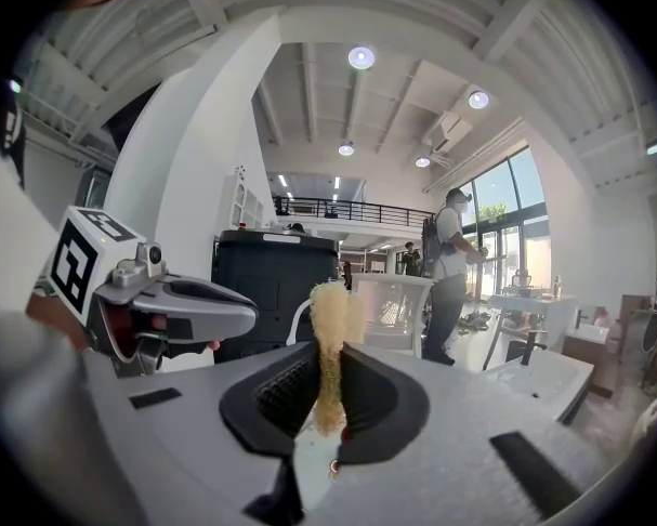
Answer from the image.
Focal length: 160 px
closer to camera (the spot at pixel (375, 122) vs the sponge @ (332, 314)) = sponge @ (332, 314)
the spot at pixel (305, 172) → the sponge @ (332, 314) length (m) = 6.49
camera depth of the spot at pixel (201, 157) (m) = 0.37
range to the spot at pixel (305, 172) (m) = 5.56
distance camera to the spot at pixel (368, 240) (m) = 6.62
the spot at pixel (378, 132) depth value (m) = 4.74
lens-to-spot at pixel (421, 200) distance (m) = 6.11
